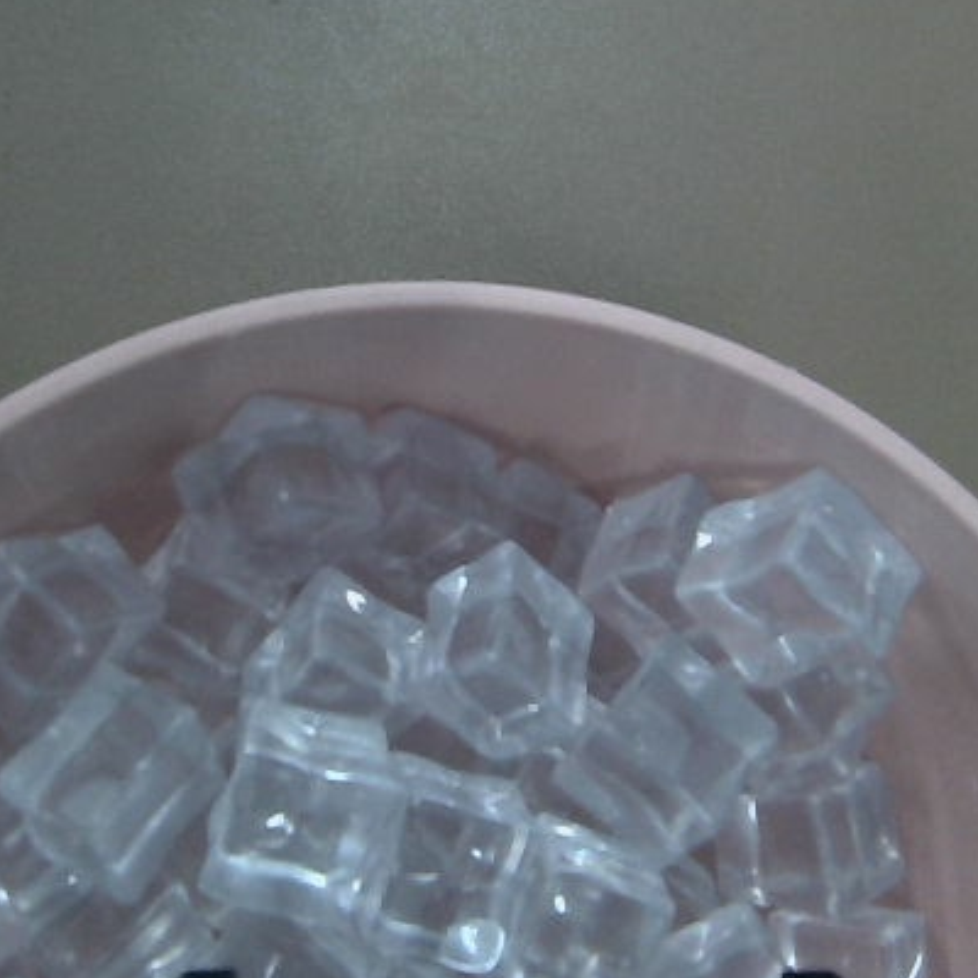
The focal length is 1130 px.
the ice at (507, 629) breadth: 2.5 centimeters
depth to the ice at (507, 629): 17.7 centimeters
